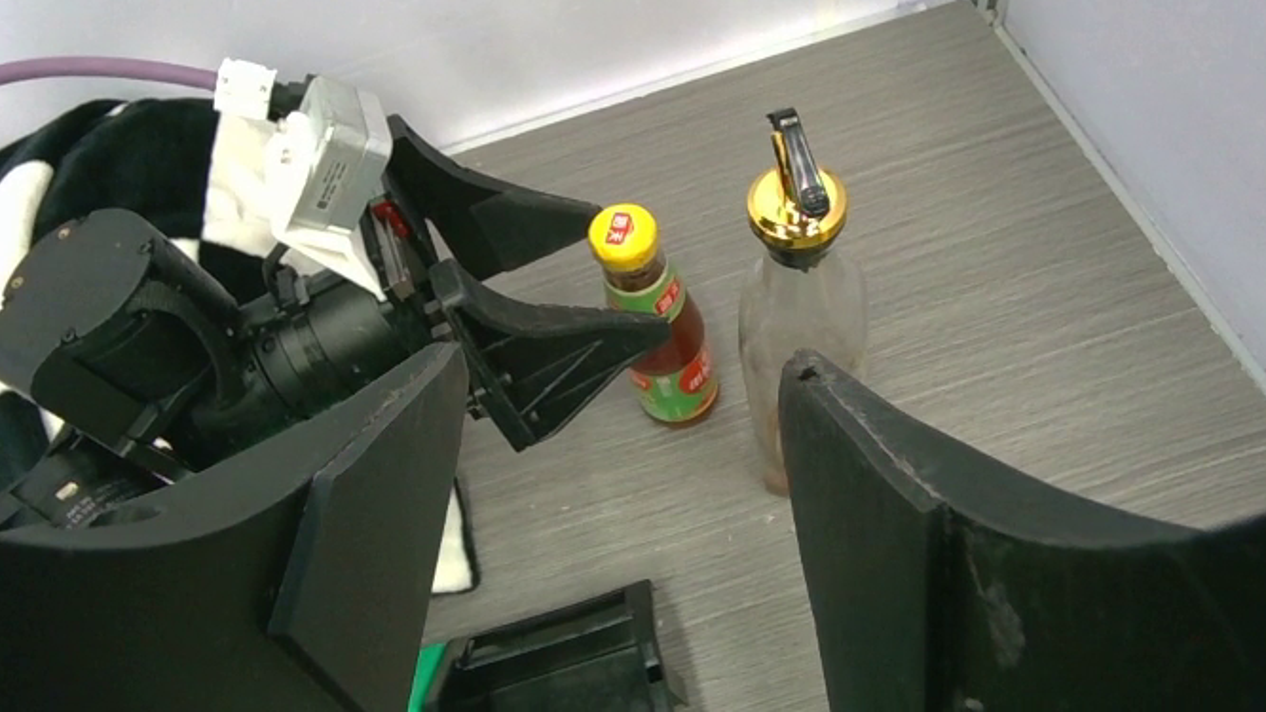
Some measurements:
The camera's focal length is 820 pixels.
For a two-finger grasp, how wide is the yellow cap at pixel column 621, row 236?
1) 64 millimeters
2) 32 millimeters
2
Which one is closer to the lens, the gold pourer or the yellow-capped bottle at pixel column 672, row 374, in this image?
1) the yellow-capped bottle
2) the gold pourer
2
